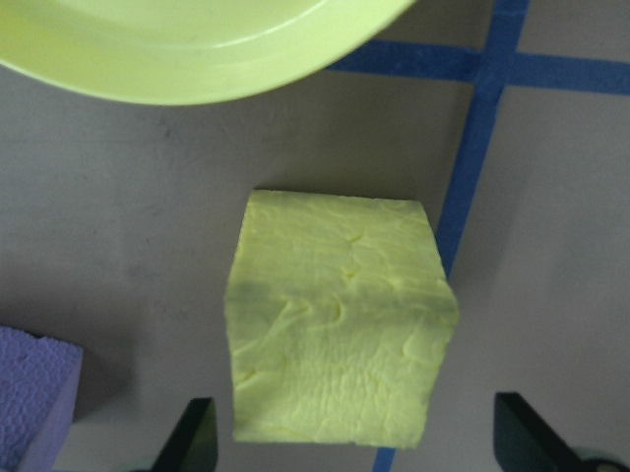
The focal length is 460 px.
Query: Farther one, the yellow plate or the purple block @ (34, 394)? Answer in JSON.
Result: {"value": "purple block"}
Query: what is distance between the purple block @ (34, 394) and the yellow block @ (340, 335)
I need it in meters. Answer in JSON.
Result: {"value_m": 0.137}
